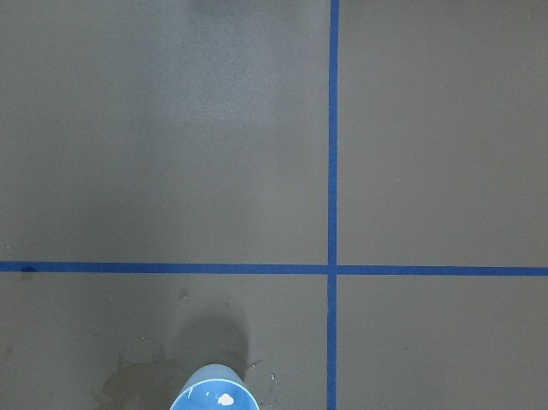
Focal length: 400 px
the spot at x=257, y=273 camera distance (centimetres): 42.0
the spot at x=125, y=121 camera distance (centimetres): 41.5
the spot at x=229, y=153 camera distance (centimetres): 42.9
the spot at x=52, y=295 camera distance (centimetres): 38.8
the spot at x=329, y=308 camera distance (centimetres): 42.8
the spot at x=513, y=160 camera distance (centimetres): 48.0
